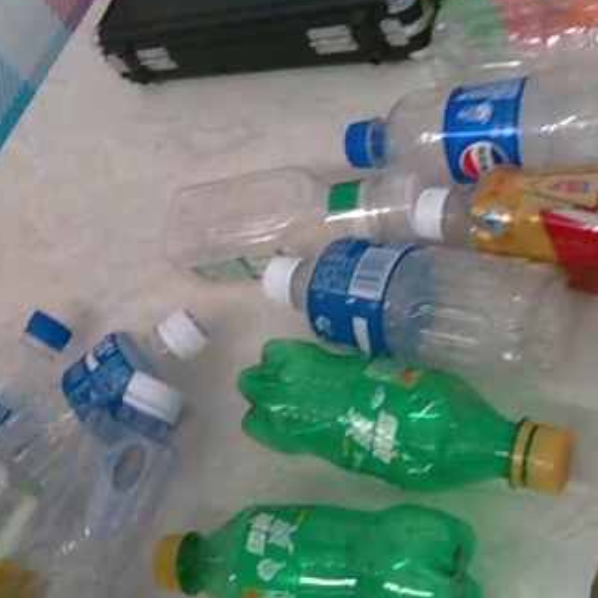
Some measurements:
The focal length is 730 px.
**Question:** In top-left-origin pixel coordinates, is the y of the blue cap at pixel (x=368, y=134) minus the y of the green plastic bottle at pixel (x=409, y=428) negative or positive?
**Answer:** negative

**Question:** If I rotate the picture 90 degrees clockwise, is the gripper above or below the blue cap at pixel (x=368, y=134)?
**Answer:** above

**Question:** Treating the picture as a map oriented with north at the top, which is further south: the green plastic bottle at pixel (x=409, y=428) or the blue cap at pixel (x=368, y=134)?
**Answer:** the green plastic bottle

